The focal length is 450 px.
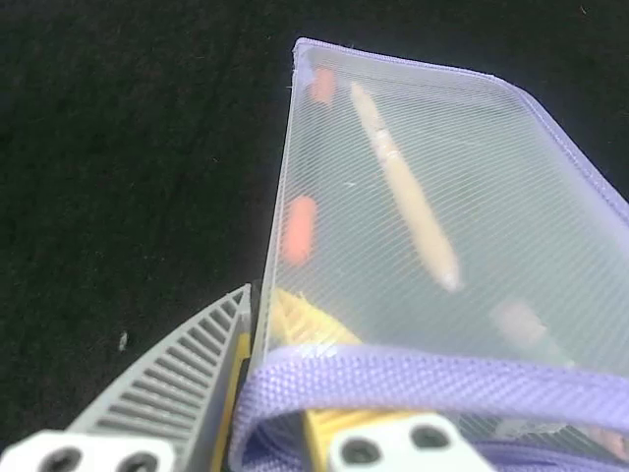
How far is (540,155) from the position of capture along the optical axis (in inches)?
9.42

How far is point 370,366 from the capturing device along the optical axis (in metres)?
0.090

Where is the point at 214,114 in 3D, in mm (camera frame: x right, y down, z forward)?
(-47, -60, 233)

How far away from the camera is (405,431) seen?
0.076 metres

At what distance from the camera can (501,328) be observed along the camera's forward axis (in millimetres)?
194

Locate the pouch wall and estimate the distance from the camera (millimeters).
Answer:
(472, 167), 230 millimeters

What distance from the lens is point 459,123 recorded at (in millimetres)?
241

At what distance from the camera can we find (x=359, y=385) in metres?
0.087

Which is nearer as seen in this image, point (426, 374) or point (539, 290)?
point (426, 374)

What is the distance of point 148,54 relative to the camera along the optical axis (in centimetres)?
23.4

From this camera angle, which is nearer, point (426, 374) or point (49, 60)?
point (426, 374)

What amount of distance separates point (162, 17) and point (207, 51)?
3.0 cm

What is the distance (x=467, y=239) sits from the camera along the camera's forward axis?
212mm

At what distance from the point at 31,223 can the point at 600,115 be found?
0.316 metres

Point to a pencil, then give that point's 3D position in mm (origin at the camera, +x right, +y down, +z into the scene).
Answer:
(403, 192), at (48, -18, 216)

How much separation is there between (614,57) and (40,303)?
34.9cm

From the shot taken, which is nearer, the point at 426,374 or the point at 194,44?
the point at 426,374

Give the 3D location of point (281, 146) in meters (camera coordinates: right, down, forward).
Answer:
(-0.012, -0.044, 0.234)

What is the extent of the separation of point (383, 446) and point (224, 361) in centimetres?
4.3
